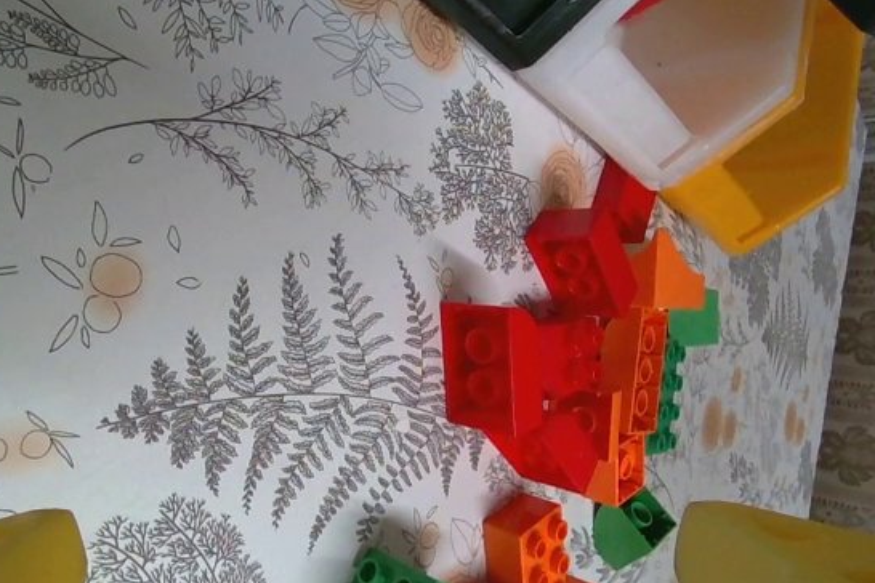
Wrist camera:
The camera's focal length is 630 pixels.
Does the orange brick located at (528, 532) appear to the right of the jaws? (yes/no) -> Yes.
Hey, if I nudge the gripper 150mm forward, are the fingertips going to end up short of the orange brick located at (528, 532)? (yes/no) -> No.
